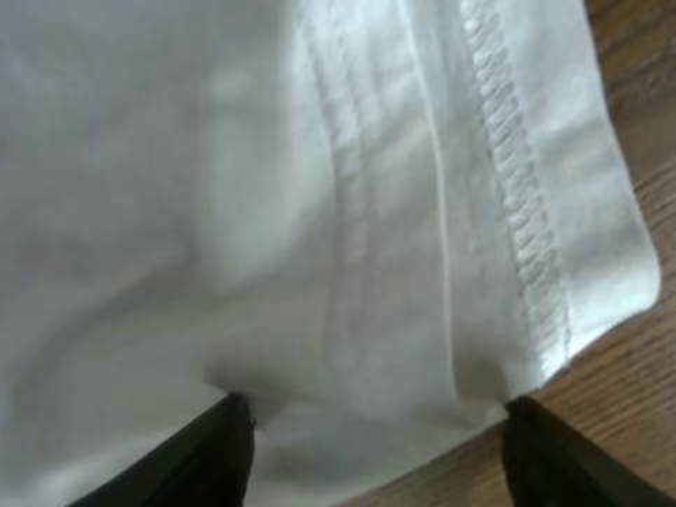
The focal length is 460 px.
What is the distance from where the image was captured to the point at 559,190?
0.079m

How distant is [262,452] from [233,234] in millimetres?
49

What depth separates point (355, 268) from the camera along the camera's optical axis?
88 millimetres

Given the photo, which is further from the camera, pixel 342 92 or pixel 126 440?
pixel 126 440

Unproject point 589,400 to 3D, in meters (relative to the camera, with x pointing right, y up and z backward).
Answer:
(0.051, -0.030, -0.089)

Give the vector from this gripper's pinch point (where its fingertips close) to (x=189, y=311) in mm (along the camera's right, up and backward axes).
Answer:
(-38, 23, -2)

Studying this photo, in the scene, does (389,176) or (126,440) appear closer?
(389,176)

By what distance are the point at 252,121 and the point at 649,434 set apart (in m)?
0.099

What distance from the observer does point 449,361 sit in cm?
8.8

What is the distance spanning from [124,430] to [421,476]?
68mm

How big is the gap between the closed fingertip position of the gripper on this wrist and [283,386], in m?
0.020

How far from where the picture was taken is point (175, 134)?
0.295 ft

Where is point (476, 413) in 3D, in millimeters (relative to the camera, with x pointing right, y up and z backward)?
(29, -33, -92)

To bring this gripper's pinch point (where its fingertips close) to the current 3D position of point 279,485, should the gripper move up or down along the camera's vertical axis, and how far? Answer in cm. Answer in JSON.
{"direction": "down", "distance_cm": 1.9}

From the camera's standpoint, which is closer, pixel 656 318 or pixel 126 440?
pixel 656 318

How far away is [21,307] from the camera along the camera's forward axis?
101 mm

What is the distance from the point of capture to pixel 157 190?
0.304 feet

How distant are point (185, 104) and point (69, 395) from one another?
0.069 metres

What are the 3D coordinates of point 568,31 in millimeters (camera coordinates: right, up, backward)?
(40, 38, -75)

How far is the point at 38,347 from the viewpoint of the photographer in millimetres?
104

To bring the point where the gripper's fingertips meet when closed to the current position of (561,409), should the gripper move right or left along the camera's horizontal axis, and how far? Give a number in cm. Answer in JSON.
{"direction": "right", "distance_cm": 3.8}

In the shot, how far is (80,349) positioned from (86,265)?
0.020 metres

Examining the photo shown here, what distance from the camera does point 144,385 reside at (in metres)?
0.102

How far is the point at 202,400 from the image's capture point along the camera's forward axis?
0.332 feet

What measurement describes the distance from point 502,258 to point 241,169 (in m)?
0.052
